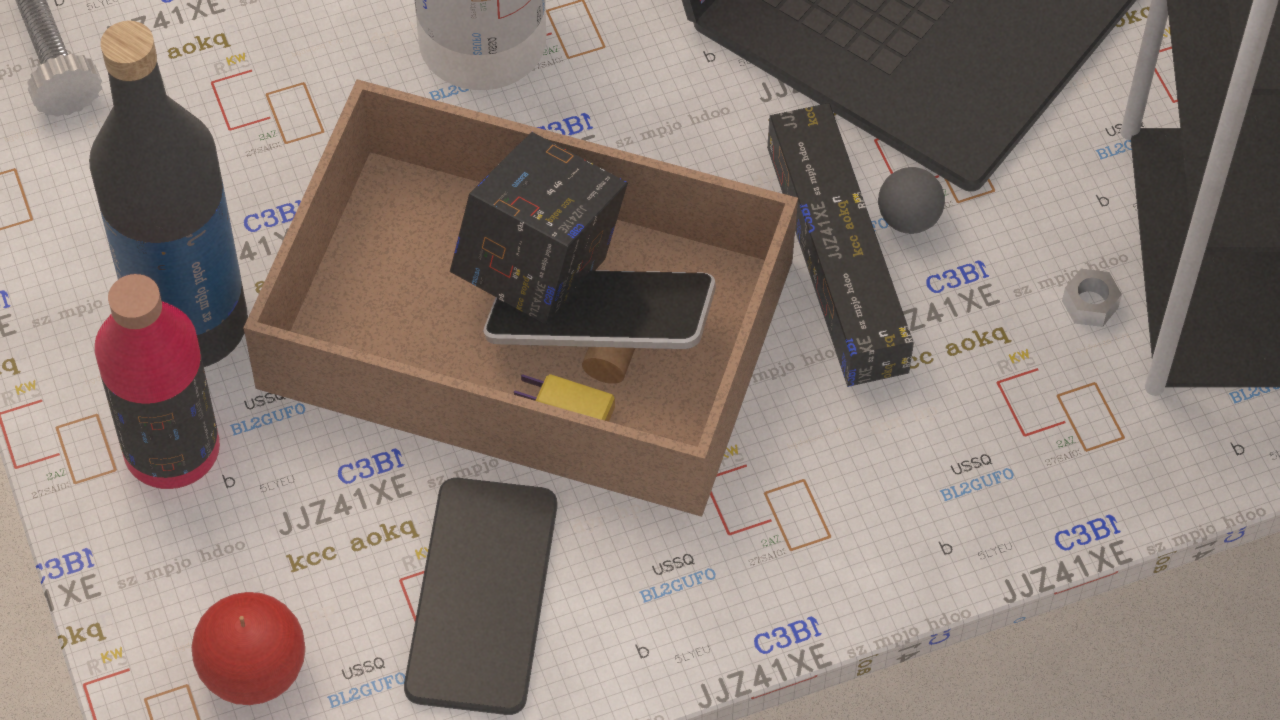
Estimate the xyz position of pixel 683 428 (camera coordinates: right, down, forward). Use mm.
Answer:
(28, 44, 2003)

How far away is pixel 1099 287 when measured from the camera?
2.053 meters

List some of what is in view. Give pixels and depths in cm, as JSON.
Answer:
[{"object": "box", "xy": [537, 226], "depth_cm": 195.8}]

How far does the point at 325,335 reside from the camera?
6.683 feet

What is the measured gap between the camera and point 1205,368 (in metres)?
2.025

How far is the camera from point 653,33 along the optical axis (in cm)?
216.7

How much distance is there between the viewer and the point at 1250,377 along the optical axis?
2.022 m

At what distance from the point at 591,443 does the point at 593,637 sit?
0.119 m

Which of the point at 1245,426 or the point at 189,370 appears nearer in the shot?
the point at 189,370

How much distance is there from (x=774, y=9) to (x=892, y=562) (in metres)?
0.425

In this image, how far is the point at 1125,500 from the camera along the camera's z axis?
1.981 m

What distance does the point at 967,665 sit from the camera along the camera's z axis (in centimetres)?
286.6

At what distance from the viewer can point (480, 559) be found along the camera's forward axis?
6.391ft

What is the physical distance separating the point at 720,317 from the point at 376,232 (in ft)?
0.772

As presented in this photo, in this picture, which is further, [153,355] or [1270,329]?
[1270,329]

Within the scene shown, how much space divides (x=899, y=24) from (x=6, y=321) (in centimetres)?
63.4

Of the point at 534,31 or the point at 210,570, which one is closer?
the point at 210,570

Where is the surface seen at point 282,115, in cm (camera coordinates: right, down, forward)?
(-24.2, -16.5, 213.0)
